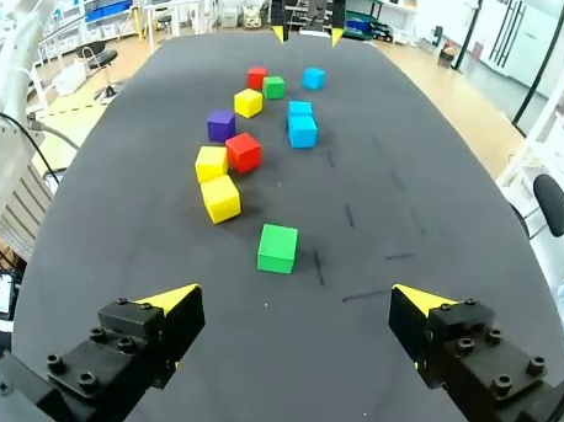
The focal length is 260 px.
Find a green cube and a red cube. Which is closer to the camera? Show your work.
Green cube: pixel (280, 240), depth ≈ 21.2 cm
Red cube: pixel (244, 151), depth ≈ 27.7 cm
Comparison: 21.2 < 27.7
Closer to the camera: green cube
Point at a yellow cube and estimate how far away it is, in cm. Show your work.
Position in the image: (219, 193)
Edges: (214, 180), (229, 218)
Size in the image = √((229 − 214)² + (218 − 180)²) = 41 px
True size ≈ 3.9 cm
Distance = focal length × true size / size in the image = 260 × 3.9 / 41 = 24.7 cm
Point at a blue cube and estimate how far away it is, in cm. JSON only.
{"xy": [313, 76], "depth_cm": 44.2}
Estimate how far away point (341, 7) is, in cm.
32.0
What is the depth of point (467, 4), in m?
2.814
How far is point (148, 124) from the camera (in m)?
0.338
